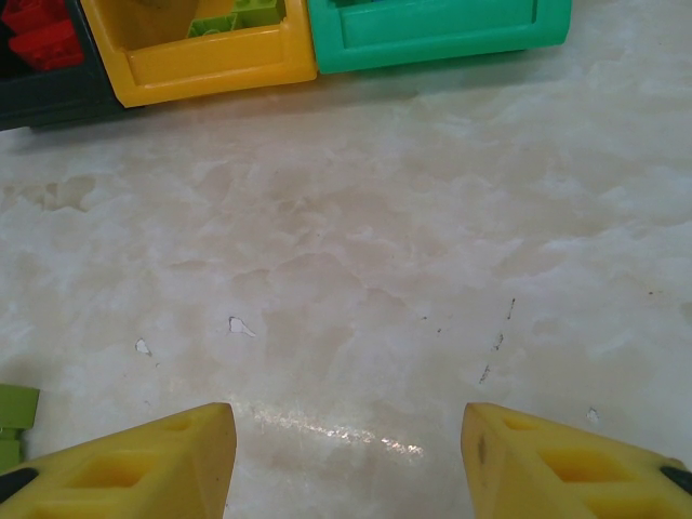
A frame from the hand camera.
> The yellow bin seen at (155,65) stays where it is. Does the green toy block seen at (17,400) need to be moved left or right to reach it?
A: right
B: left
A
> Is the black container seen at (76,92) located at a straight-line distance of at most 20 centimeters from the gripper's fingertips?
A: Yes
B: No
B
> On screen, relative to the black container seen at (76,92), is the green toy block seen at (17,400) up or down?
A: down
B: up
A
